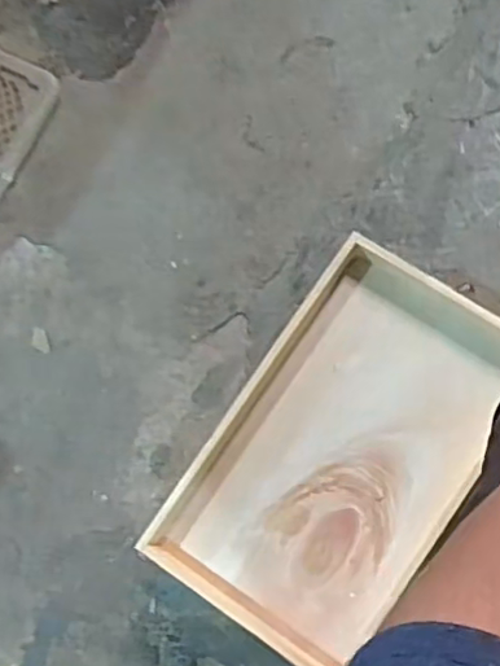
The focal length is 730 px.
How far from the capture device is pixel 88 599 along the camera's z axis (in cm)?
85.9

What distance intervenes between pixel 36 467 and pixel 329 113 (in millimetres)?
582

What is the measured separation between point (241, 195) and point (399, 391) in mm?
366

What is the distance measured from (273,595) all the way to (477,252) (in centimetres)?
46.9

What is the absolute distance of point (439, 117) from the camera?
3.078 ft

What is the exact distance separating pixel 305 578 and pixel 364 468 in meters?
0.13

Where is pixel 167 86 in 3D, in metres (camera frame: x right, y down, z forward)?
(-0.100, -0.311, 1.039)

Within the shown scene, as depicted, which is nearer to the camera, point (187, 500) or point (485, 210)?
point (187, 500)

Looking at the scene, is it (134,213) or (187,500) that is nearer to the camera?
(187,500)

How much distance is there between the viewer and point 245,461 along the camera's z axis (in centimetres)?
74.2

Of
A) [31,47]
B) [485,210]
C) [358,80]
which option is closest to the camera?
[485,210]

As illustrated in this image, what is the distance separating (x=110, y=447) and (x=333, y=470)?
1.110ft

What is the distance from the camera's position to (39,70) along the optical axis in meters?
1.08

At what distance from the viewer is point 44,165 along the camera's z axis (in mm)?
1052

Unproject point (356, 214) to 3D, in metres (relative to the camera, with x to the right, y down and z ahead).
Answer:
(0.134, -0.142, 0.927)

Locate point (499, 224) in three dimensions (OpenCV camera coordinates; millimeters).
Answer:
(299, -128, 879)

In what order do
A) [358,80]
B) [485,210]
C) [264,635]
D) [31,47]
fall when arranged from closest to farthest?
[264,635] < [485,210] < [358,80] < [31,47]

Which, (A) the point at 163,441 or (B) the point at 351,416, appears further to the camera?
(A) the point at 163,441

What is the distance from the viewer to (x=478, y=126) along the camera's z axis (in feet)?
3.03

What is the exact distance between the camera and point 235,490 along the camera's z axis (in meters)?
0.74

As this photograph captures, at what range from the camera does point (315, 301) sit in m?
0.76

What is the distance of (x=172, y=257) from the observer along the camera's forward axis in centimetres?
96.9

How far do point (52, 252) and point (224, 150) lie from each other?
258 millimetres
